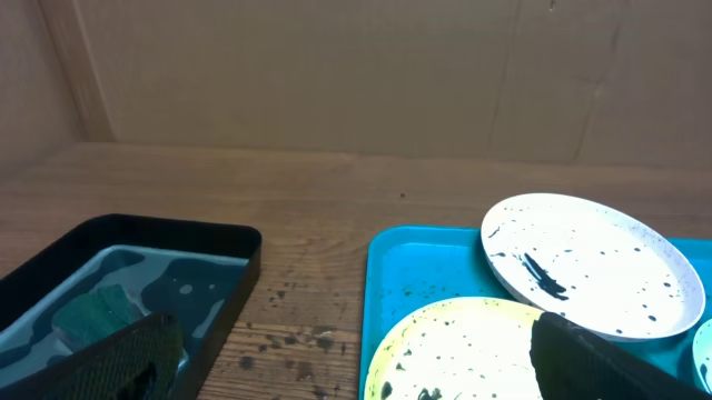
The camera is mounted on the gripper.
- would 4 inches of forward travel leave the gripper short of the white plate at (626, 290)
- yes
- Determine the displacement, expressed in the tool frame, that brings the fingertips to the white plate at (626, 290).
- It's 24.5 centimetres right, 14.4 centimetres down and 18.5 centimetres forward in the gripper's frame.
